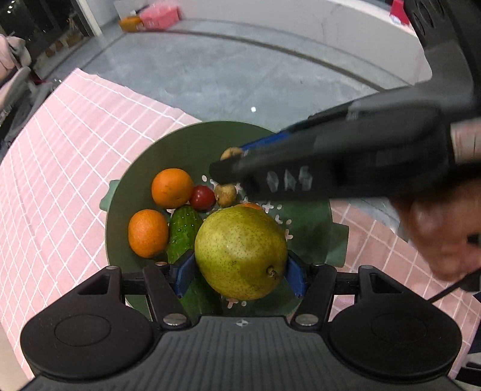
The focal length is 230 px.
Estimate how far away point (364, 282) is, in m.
0.077
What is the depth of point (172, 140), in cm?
20.0
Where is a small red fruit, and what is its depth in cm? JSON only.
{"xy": [202, 197], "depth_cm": 22.8}
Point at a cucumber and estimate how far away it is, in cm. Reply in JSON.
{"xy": [184, 232], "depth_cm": 19.0}
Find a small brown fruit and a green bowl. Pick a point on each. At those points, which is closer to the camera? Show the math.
Small brown fruit: pixel (225, 195), depth ≈ 22.7 cm
Green bowl: pixel (180, 135), depth ≈ 19.9 cm
Compare the depths: 19.9 < 22.7
Closer to the camera: green bowl
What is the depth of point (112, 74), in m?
1.112
